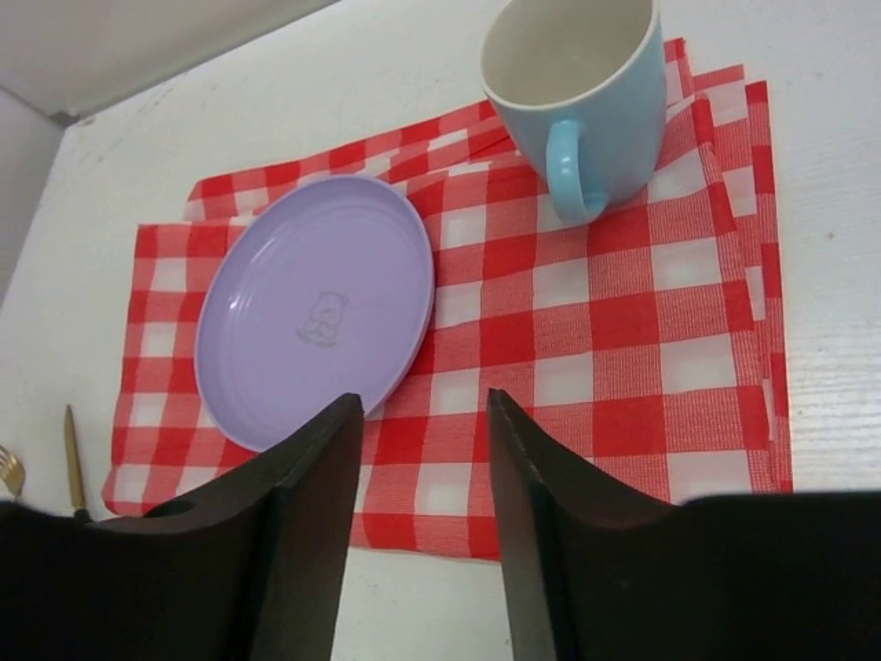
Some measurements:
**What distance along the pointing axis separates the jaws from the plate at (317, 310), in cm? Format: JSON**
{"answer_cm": 17.9}

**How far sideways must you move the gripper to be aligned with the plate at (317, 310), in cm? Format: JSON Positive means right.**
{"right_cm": -8.3}

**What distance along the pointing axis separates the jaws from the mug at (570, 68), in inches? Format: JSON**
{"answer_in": 7.9}

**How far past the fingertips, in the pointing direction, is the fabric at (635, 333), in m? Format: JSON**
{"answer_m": 0.095}

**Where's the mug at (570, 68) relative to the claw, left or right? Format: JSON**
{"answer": "right"}

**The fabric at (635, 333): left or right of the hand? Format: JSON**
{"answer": "right"}

